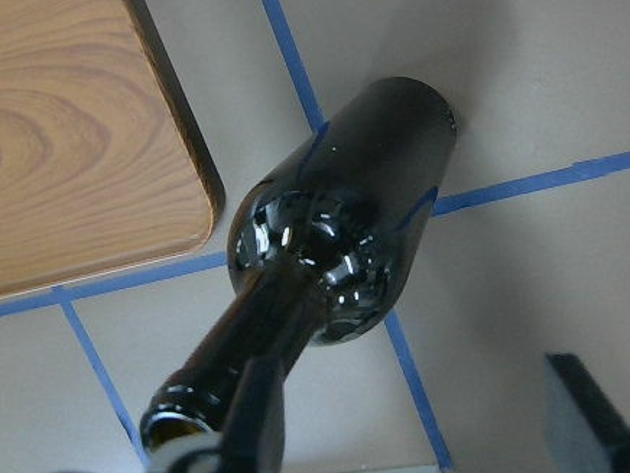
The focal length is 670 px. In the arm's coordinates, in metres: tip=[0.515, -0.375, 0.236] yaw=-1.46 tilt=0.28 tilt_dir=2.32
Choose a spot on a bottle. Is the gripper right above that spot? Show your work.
Bottle: pixel (324, 235)
Going straight down, the gripper lands at: (477, 126)
Gap right in the image: about -0.041 m
Gap up in the image: about 0.007 m, after correcting for the viewing angle (in raw pixels, the point is below the landing spot)
Image right, in the arm's axes = (cos(yaw), sin(yaw)) = (cos(-1.46), sin(-1.46)) = (0.111, -0.994)
Image up, in the arm's axes = (-sin(yaw), cos(yaw)) = (0.994, 0.111)
Move = gap right * image right + gap up * image up = -0.041 * (0.111, -0.994) + 0.007 * (0.994, 0.111) = (0.002, 0.042) m
New position = tip + move = (0.515, -0.375) + (0.002, 0.042) = (0.517, -0.333) m
Distance to move = sqrt(0.002^2 + 0.042^2) = 0.042 m
Lined up (within 0.02 m)? 0.042 >= 0.02, so no
